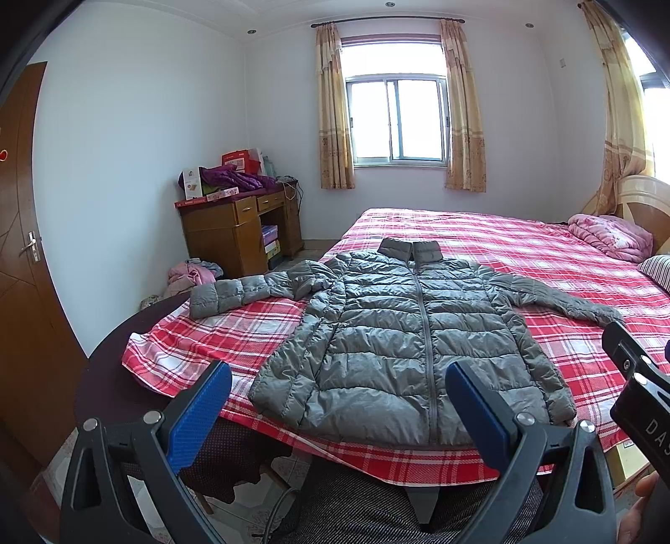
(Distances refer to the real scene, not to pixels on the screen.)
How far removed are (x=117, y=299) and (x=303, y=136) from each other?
225.0 cm

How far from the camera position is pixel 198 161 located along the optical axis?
1.81m

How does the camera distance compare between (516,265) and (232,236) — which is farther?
(232,236)

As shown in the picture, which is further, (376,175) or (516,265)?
(376,175)

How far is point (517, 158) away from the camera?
180.7 centimetres

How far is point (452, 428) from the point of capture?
23.9cm

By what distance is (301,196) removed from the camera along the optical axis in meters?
2.62

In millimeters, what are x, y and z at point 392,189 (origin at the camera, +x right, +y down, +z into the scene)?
(547, -971, 2360)

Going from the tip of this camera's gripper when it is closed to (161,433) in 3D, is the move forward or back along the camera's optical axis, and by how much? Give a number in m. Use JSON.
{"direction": "back", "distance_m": 0.071}

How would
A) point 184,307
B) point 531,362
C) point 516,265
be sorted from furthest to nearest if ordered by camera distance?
1. point 516,265
2. point 184,307
3. point 531,362

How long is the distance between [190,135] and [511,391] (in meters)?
2.47

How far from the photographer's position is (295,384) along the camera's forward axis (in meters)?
0.32

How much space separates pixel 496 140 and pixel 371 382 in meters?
2.60

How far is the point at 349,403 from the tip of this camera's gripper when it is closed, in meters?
0.19

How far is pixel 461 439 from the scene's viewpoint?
22.9 centimetres

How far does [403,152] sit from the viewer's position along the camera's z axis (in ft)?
7.38

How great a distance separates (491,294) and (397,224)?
864 mm

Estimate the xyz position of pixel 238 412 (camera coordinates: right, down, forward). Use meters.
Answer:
(-0.138, 0.175, 0.314)

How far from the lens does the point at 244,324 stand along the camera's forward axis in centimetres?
51.7

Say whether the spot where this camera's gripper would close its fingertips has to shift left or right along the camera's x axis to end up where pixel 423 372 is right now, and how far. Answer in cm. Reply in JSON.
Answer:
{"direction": "right", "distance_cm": 11.5}

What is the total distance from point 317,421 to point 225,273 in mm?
1823

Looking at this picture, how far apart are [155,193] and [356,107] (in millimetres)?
2015

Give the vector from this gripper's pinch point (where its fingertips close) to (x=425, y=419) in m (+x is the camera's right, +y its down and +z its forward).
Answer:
(0.102, 0.116, 0.128)

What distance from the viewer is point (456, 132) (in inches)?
73.74

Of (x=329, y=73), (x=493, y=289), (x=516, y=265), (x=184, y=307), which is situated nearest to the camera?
(x=493, y=289)

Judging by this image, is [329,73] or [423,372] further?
[329,73]

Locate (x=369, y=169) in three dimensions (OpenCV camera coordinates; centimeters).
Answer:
(31.3, -116.5, 233.0)
